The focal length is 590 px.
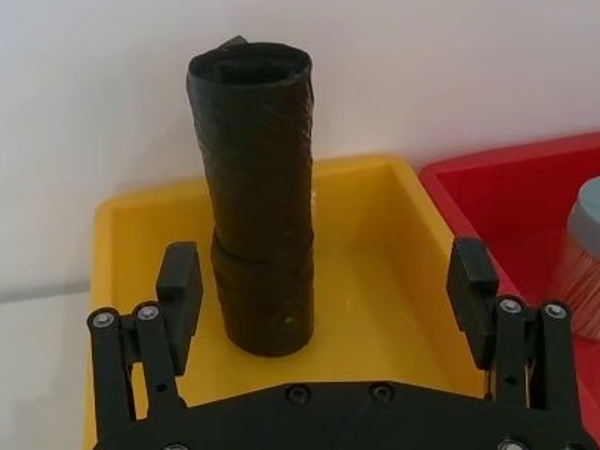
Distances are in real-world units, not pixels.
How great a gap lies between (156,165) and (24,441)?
6.45 inches

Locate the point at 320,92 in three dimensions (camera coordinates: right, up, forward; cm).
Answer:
(1.2, 7.5, 32.7)

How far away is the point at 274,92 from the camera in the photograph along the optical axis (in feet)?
0.728

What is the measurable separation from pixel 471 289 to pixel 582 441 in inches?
2.22

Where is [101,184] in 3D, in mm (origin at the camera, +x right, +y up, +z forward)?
(-117, 24, 345)

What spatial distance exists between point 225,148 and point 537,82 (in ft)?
0.681

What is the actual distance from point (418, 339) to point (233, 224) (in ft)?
0.469

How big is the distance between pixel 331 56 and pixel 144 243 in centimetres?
15.6

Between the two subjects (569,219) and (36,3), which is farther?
(569,219)

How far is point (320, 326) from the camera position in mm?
351

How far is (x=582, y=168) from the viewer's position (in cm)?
37.5

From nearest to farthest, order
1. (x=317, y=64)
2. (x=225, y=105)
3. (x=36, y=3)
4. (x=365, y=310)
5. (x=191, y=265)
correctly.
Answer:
(x=191, y=265) < (x=225, y=105) < (x=36, y=3) < (x=317, y=64) < (x=365, y=310)

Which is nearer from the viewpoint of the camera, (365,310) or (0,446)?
(0,446)

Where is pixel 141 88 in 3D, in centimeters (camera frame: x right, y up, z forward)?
(-8.4, 7.3, 30.7)

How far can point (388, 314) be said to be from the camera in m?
0.357

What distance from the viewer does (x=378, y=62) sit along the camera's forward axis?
1.038ft

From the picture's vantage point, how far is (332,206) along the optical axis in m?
0.368

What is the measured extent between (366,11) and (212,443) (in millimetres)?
245

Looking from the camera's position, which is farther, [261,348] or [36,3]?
[261,348]

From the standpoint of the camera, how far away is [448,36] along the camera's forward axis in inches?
12.22

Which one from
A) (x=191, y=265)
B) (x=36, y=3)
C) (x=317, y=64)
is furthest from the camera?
(x=317, y=64)

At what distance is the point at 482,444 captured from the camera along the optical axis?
10.3 centimetres

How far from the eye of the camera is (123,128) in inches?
12.62
